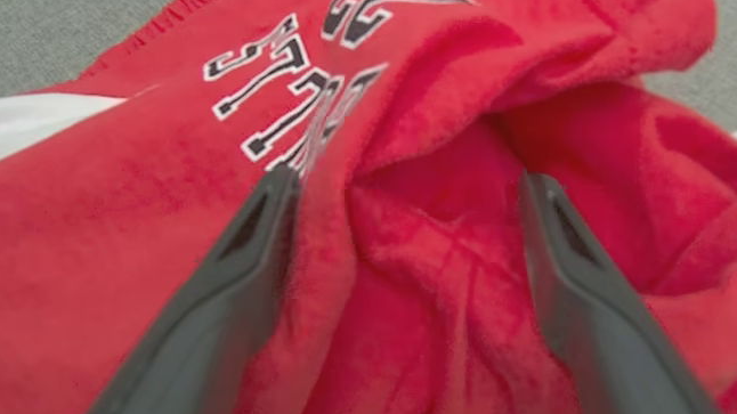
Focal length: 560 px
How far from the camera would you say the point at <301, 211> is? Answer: 3.9 inches.
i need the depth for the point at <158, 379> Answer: 2.7 inches.
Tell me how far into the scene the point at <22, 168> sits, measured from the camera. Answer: 4.9 inches.
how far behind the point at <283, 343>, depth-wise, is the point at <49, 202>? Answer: 1.1 inches.
